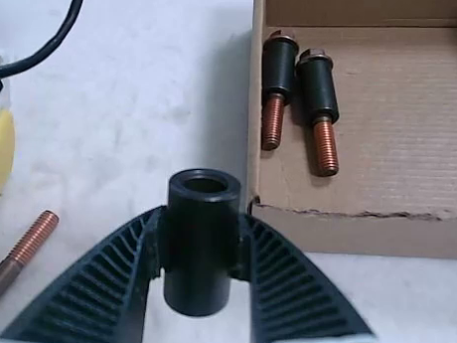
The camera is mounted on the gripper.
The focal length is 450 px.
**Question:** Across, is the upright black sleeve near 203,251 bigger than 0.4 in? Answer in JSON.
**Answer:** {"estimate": true}

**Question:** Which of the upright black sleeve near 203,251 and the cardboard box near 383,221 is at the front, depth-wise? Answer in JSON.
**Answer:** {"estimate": "upright black sleeve"}

